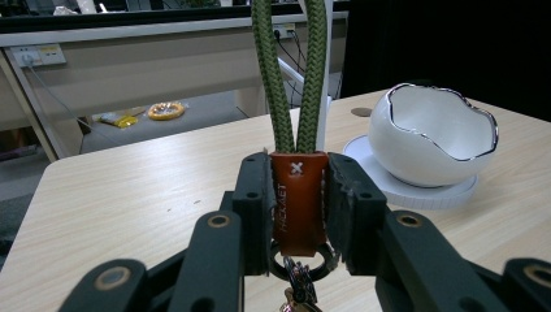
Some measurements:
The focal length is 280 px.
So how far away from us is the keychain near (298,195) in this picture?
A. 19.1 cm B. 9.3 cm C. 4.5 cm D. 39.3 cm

B

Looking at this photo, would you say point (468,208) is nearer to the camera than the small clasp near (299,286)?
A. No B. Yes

A

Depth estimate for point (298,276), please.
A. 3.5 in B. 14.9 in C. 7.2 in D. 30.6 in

A

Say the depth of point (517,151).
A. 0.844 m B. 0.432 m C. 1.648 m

B

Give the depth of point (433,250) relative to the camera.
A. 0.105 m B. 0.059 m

B

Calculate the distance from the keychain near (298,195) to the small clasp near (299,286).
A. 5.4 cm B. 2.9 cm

B

